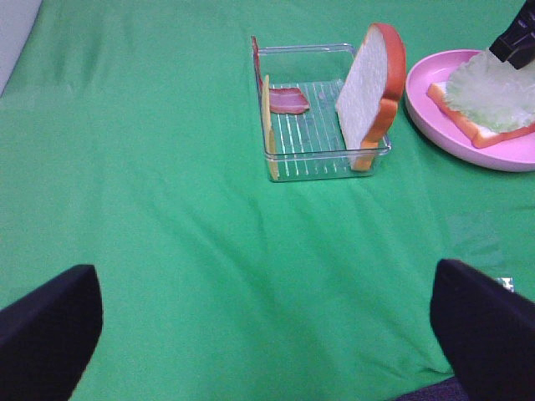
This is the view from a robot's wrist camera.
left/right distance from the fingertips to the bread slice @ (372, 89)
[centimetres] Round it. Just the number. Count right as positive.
+11
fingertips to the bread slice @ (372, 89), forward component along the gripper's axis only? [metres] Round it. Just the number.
0.32
